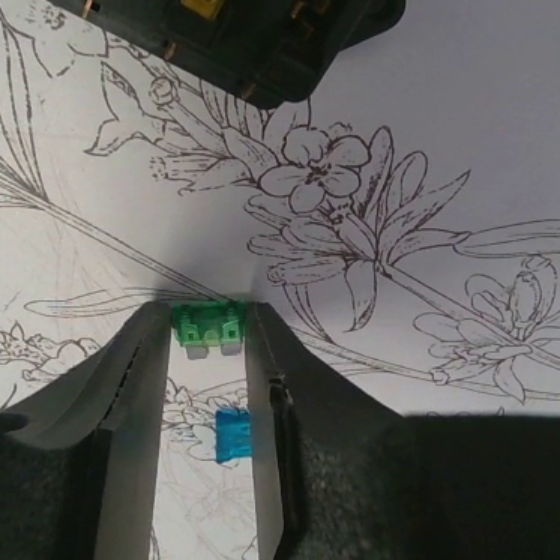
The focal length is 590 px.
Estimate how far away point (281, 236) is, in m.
0.139
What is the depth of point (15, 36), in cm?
11.3
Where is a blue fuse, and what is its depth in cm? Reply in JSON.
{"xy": [233, 427], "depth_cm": 17.2}
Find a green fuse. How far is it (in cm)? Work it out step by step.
Position in the image: (206, 325)
Edge pixels: (208, 302), (208, 349)
Size in the image = 349 − 302 = 47 px
Actual size ≈ 1.2 cm
Distance from the camera = focal length × actual size / size in the image = 590 × 1.2 / 47 = 15.1 cm
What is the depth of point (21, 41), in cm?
11.3
